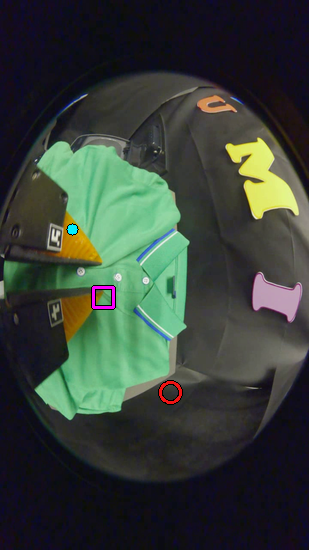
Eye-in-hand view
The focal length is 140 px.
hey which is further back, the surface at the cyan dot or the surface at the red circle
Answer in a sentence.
The surface at the red circle is the farther one.
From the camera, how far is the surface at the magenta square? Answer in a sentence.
It's roughly 13.0 cm from the lens.
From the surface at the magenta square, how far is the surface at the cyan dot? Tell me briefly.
Roughly 7.5 cm in a straight line.
